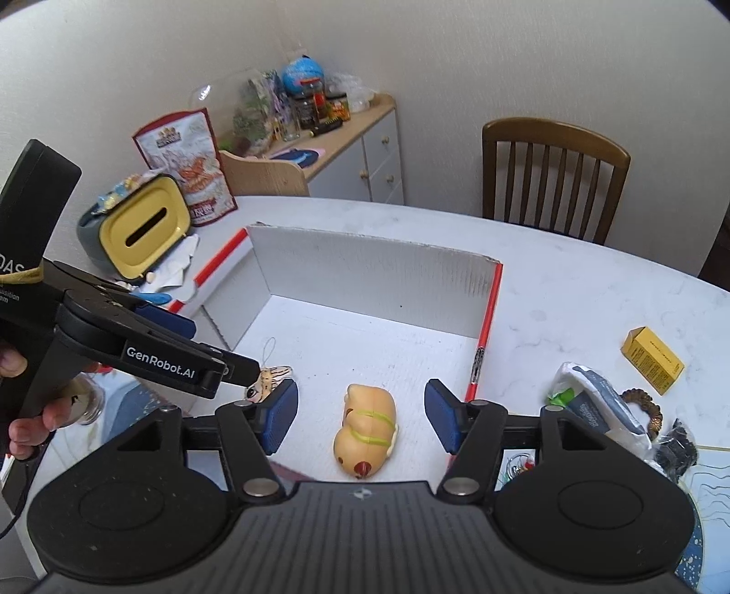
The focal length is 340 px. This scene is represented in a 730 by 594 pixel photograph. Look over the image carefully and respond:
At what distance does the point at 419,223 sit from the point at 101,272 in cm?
59.1

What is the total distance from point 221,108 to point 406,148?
2.162 ft

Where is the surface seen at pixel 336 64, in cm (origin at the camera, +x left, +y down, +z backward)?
(8.6, -80.7, -94.0)

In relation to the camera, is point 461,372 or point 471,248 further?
point 471,248

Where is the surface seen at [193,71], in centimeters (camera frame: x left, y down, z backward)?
(42.4, -58.4, -63.1)

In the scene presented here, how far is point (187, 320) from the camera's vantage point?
23.8 centimetres

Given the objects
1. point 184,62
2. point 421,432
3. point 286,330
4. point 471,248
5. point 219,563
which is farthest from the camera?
point 184,62

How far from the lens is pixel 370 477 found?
0.263 metres

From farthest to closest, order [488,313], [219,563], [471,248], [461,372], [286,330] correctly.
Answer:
[471,248] > [286,330] > [461,372] > [488,313] > [219,563]

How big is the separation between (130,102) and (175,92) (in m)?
0.134

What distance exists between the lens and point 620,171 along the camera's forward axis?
0.685 metres

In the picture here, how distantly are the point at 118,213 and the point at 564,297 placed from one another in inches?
25.72

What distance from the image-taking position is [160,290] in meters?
0.487

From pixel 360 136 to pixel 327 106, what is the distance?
17.0 cm

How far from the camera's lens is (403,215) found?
52.6 cm

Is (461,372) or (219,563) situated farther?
(461,372)

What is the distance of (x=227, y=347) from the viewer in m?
0.375

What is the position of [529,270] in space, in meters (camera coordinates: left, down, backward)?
(-0.218, -0.045, -0.407)

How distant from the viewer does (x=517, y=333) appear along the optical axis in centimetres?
34.6

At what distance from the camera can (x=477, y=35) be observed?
720 mm

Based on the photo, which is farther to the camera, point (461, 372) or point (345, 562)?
point (461, 372)

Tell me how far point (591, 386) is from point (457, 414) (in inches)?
8.05

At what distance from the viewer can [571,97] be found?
2.396ft
